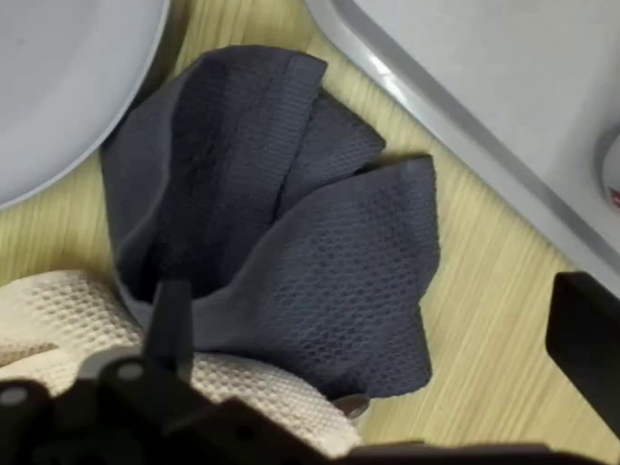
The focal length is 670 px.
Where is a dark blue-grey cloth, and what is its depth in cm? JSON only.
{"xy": [258, 211], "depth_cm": 31.8}
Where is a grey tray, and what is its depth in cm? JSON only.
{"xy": [525, 42], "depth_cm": 31.6}
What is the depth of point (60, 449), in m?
0.10
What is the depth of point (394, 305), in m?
0.32
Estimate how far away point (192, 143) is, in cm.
31.9
